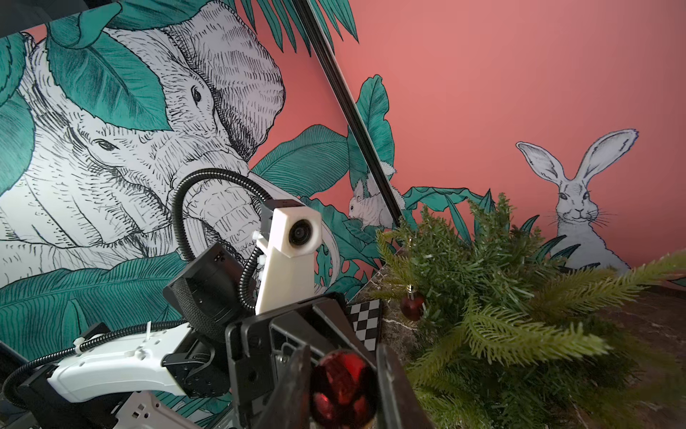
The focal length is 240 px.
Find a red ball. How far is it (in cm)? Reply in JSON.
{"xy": [411, 306], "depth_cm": 23.3}
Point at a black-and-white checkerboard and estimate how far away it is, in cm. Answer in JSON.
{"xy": [363, 313], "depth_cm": 70.2}
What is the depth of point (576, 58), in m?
0.378
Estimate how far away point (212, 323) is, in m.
0.198
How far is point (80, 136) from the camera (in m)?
0.495
